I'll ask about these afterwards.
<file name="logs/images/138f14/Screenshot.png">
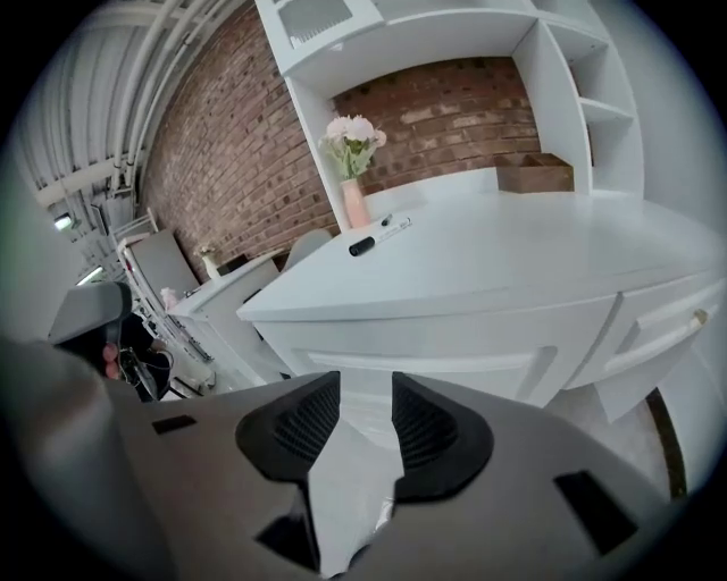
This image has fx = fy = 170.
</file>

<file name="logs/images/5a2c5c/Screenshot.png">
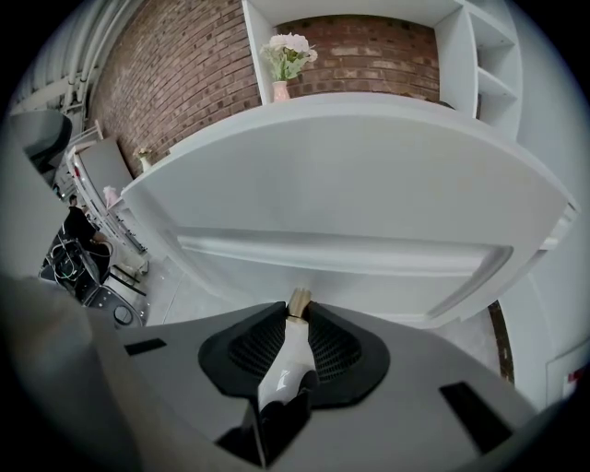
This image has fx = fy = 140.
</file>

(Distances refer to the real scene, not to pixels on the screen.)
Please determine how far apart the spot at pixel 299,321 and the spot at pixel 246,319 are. 2in
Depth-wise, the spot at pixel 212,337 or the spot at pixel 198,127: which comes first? the spot at pixel 212,337
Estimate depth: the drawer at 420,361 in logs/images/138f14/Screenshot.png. 6in
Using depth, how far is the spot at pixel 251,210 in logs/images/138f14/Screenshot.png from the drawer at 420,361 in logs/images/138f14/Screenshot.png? 47in
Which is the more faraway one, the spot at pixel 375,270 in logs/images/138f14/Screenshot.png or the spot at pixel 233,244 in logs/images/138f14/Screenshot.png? the spot at pixel 233,244 in logs/images/138f14/Screenshot.png
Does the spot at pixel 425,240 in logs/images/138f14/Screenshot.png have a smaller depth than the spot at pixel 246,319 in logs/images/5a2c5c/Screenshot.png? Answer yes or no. no
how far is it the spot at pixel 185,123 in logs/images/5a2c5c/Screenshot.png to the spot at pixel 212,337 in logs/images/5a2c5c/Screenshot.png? 50in
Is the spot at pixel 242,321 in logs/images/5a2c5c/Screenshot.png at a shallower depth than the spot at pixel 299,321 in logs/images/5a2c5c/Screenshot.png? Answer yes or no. yes
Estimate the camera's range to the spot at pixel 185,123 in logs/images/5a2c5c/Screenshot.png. 26in
